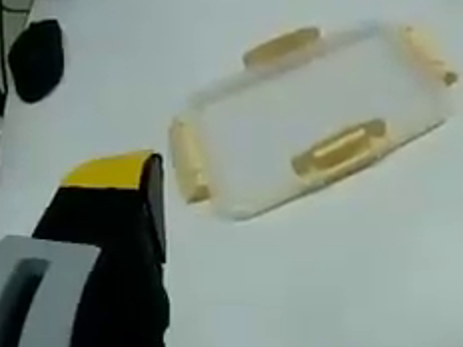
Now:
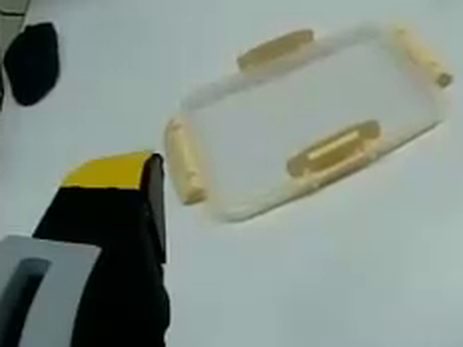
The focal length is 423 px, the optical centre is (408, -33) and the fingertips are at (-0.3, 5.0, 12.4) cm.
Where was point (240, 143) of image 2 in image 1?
[244, 141]
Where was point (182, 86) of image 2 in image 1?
[187, 83]
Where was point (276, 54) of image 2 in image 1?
[281, 52]
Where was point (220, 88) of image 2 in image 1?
[225, 86]
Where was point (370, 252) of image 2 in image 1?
[366, 251]
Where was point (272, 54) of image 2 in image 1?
[277, 52]
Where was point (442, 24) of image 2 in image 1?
[448, 23]
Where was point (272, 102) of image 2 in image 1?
[277, 100]
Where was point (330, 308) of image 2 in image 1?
[327, 305]
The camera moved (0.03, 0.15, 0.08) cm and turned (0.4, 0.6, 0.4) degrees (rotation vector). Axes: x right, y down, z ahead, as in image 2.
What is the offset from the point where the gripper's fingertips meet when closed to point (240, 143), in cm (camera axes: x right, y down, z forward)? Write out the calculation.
Match in image 1: (244, 141)
Lens distortion: too large to triangulate
Depth: about 25.0 cm
Right of the camera: about -11.2 cm
Down from the camera: about 11.8 cm
Offset = (right, down, depth) - fingertips = (-11.2, 11.8, 25.0) - (-0.3, 5.0, 12.4) = (-10.9, 6.8, 12.6) cm
Between the fingers? no
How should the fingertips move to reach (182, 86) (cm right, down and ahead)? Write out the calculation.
Match in image 1: (187, 83)
Lens distortion: too large to triangulate
Depth: about 28.6 cm
Right of the camera: about -17.6 cm
Down from the camera: about 9.3 cm
Offset = (right, down, depth) - fingertips = (-17.6, 9.3, 28.6) - (-0.3, 5.0, 12.4) = (-17.3, 4.3, 16.2) cm
Between the fingers? no
